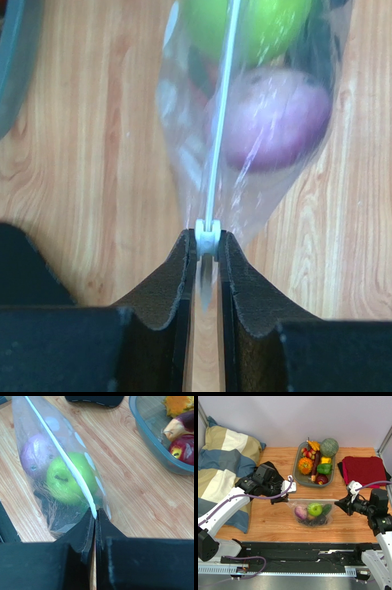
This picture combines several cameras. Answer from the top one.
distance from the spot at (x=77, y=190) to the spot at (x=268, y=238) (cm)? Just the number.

18.4

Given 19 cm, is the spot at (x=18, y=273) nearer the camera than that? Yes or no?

no

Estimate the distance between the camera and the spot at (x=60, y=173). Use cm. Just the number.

35.8

